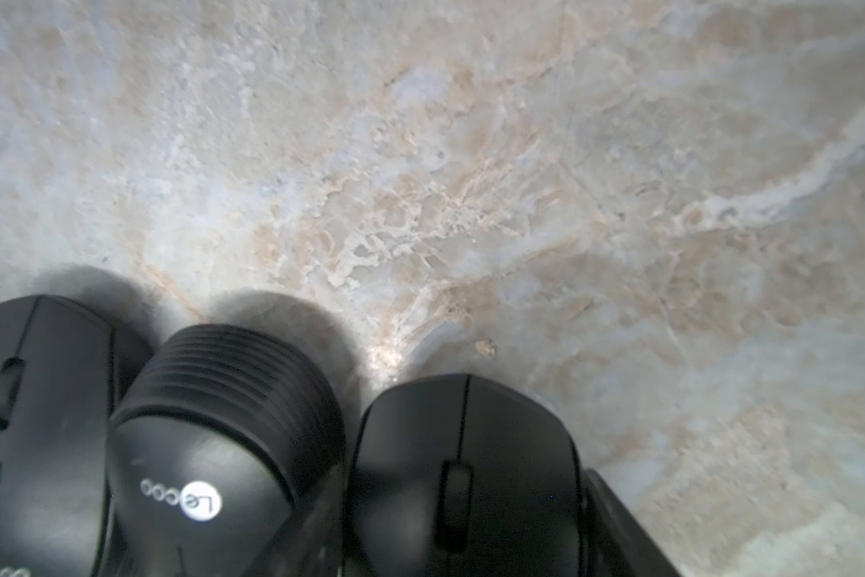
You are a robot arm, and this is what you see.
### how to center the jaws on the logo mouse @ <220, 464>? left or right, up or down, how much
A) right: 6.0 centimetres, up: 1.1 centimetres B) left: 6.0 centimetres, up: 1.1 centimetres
B)

